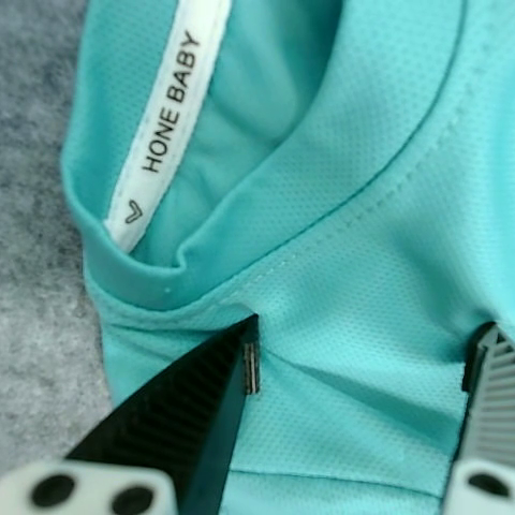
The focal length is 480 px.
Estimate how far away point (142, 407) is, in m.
0.092
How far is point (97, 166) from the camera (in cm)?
10.3
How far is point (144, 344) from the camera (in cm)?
12.0
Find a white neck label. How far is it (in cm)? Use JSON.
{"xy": [184, 75], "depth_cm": 9.8}
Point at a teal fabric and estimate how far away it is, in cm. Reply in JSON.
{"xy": [401, 177], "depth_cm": 10.1}
